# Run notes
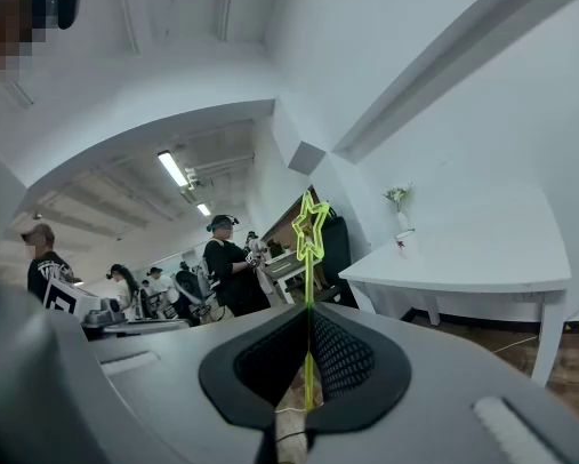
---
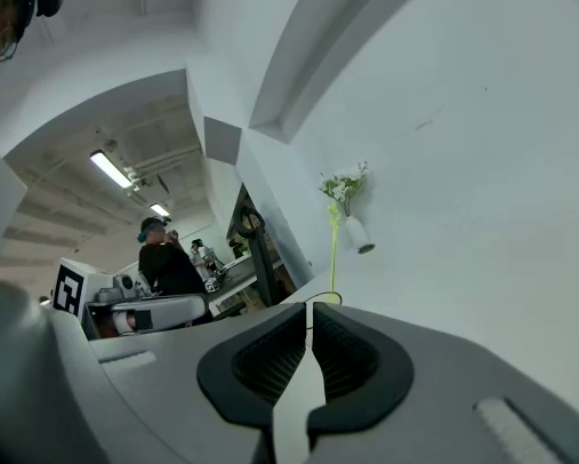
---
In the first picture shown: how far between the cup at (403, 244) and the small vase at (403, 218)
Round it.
47 centimetres.
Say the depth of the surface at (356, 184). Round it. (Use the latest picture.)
50 centimetres.
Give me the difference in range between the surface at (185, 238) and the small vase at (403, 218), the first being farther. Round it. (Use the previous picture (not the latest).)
454 centimetres.
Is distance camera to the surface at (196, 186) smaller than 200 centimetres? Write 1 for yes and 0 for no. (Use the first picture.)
0
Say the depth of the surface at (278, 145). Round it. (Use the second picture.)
79 centimetres.
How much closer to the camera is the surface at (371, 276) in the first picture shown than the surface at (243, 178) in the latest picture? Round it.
49 centimetres.
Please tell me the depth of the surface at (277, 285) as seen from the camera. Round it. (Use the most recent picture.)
72 centimetres.
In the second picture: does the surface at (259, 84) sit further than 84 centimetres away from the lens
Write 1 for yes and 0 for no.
0
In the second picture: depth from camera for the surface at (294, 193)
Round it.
79 centimetres.
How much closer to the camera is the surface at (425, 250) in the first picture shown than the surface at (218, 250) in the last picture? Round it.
414 centimetres.
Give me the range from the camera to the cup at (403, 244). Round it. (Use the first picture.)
52 centimetres.
